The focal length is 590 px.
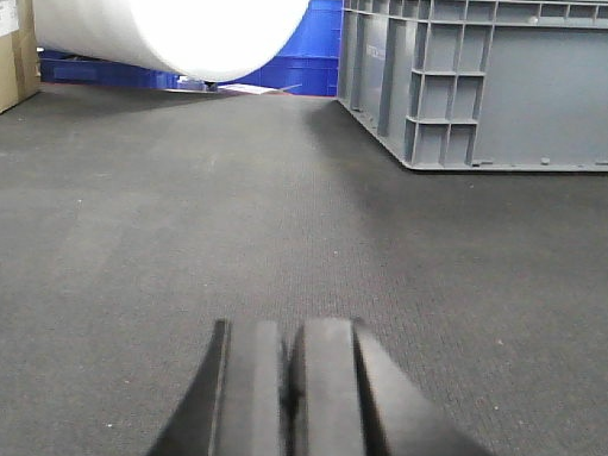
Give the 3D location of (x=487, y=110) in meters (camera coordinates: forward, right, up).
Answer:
(0.839, 0.258, 0.167)

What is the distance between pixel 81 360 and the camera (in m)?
0.396

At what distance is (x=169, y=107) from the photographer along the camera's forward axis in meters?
1.191

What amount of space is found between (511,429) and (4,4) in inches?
42.95

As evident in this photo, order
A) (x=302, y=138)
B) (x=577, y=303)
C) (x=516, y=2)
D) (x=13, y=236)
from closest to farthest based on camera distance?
(x=577, y=303) → (x=13, y=236) → (x=516, y=2) → (x=302, y=138)

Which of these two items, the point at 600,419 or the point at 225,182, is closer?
the point at 600,419

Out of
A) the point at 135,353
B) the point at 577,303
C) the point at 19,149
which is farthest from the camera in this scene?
the point at 19,149

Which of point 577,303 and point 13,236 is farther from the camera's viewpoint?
point 13,236

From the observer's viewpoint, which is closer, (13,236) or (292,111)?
(13,236)

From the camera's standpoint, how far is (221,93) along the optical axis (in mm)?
1361

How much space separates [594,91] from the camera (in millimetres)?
837

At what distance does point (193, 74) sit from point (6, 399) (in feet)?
3.519

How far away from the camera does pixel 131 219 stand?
638 millimetres

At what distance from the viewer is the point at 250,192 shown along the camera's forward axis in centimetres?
74.7

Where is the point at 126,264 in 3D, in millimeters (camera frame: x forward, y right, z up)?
(533, -161, -34)

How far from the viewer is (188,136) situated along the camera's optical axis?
0.989 meters

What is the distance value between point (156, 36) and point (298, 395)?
4.041 feet

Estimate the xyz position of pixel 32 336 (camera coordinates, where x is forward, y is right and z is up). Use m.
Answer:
(0.419, -0.193, -0.077)

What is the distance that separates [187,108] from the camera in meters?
1.186

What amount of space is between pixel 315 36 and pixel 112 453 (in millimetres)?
1558

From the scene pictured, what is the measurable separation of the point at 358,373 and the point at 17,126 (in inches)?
40.58

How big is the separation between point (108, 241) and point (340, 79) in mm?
779

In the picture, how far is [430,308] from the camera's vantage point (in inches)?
19.45
